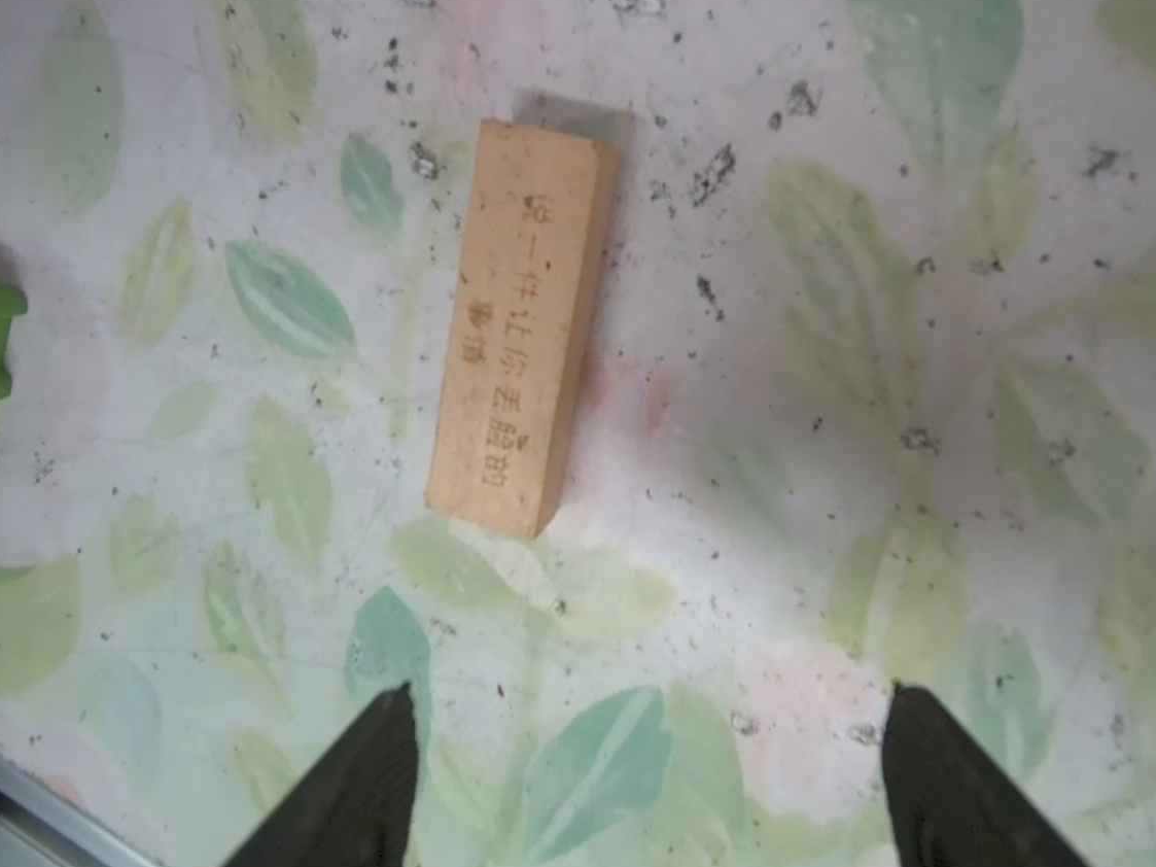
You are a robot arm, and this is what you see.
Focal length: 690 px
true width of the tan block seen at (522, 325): 1 inch
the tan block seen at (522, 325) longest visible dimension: 3 inches
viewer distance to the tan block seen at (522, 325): 5 inches
